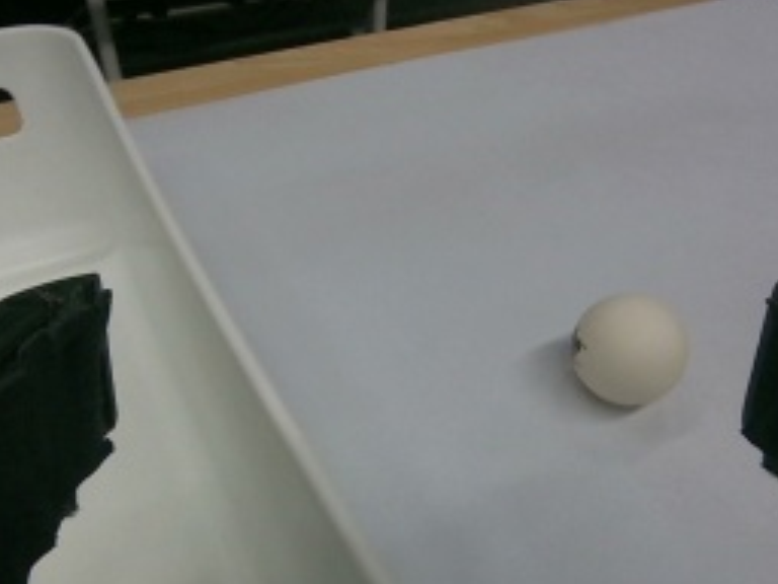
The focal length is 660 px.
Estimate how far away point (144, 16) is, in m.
1.797
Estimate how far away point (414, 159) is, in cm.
36.9
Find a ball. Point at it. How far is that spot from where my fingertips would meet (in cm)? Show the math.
Where the fingertips would meet: at (424, 324), depth ≈ 11.4 cm
Ball: at (633, 351), depth ≈ 22.6 cm
Forward = object depth - fingertip depth = 22.6 - 11.4 = 11.2 cm
Right of the fingertips ≈ 8.1 cm
Down from the fingertips ≈ 1.7 cm
Distance = √(forward² + right² + down²) = √(11.2² + 8.1² + 1.7²) = 13.9 cm
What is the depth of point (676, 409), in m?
0.247
